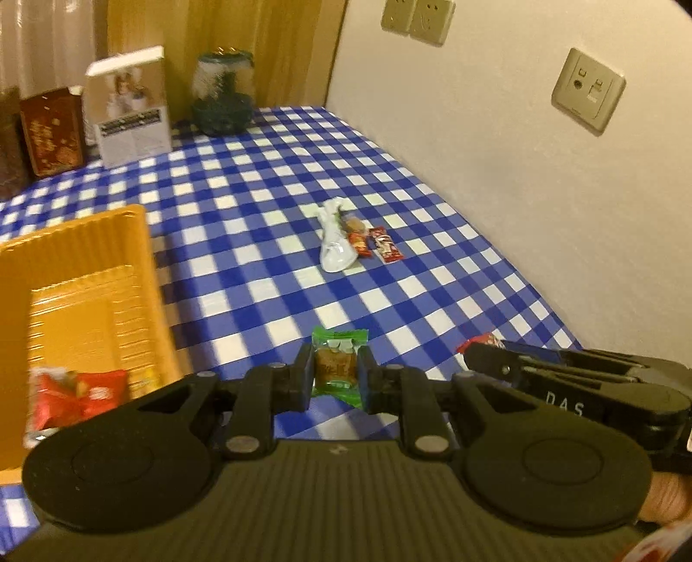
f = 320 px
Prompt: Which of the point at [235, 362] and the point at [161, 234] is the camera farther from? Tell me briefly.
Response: The point at [161, 234] is more distant.

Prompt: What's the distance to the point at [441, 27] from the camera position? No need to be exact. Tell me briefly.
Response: 16 inches or so.

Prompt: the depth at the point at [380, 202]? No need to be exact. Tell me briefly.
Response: Roughly 19 inches from the viewpoint.

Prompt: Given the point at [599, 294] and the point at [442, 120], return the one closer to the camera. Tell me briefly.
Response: That's the point at [599, 294].

